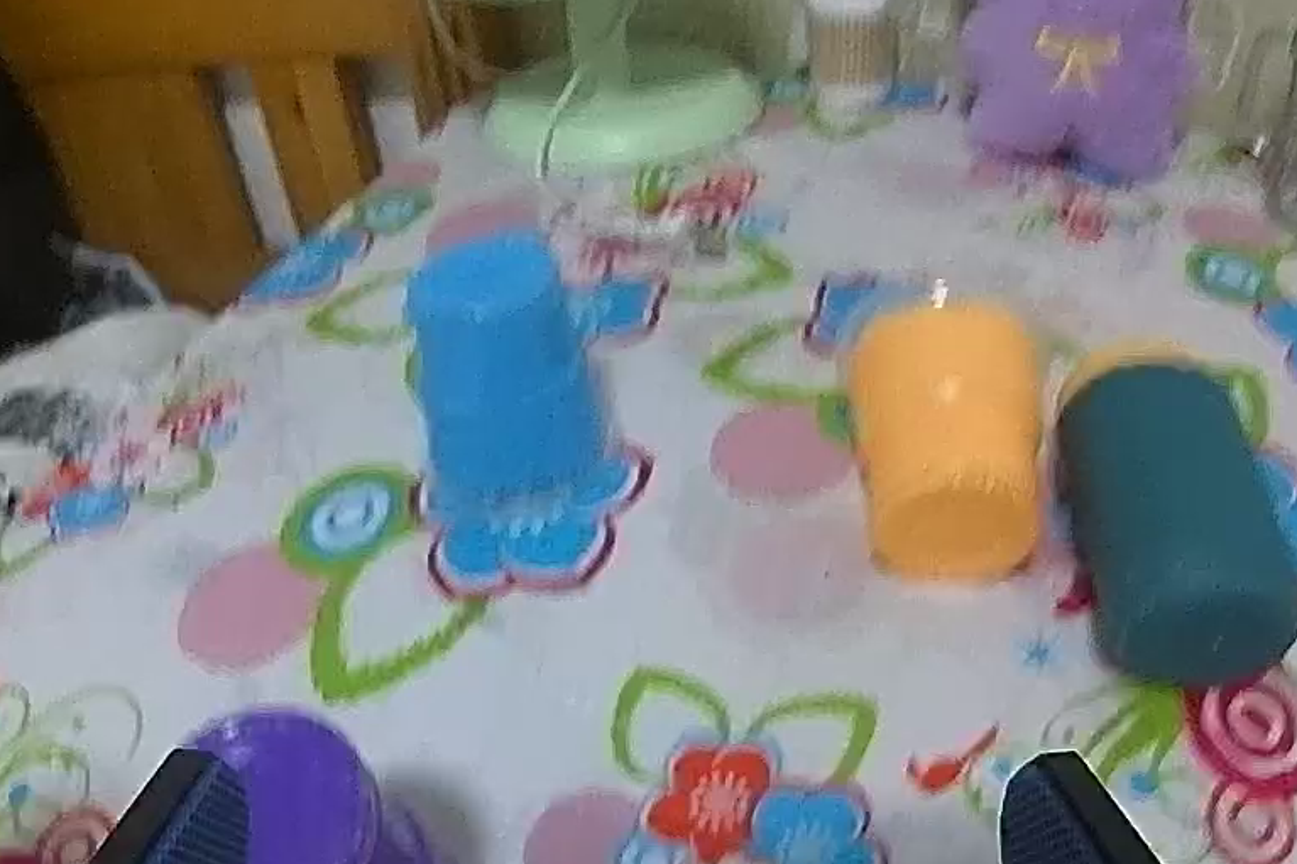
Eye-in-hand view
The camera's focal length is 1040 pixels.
If the camera panned left, would the orange cup at pixel (x=946, y=381)'s distance from the centre of the view grow?
[A] yes [B] no
[A]
Suppose the orange cup at pixel (x=946, y=381) gets nudged to the right in the picture; would it end up more centred?
[A] yes [B] no
[B]
